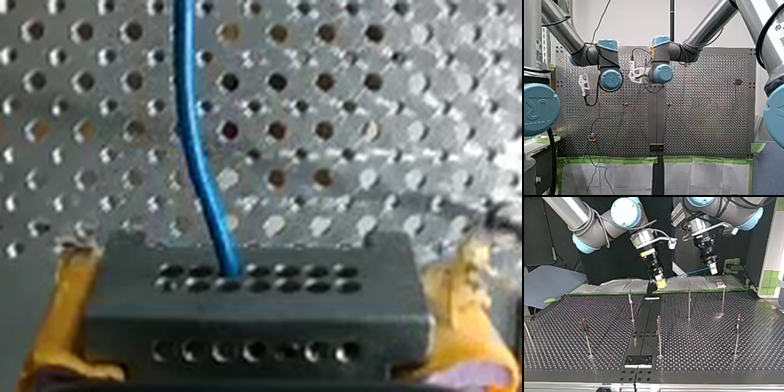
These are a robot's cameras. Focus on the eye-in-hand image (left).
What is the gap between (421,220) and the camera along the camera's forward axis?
0.397 metres

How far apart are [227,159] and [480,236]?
0.114 meters

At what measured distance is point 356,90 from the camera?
15.33 inches

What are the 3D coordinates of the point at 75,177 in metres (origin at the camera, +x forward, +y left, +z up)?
(0.390, 0.078, 0.008)

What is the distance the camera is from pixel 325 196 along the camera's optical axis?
0.394 m

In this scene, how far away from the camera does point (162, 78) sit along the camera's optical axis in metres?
0.386

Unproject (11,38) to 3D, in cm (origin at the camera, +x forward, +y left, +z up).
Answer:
(38.2, 10.3, 6.5)

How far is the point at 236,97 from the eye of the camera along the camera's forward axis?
0.388m

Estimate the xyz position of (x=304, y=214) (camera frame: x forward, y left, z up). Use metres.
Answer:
(0.395, -0.018, -0.008)

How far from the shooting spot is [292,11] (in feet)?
1.264

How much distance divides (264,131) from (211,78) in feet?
0.101

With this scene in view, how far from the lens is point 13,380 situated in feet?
1.308

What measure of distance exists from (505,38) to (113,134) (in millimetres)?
168

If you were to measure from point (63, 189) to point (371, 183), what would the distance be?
131 mm

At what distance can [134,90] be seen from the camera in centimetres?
38.7

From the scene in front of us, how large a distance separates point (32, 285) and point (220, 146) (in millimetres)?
100

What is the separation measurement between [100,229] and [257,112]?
3.29 inches

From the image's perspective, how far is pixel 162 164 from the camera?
0.390 metres
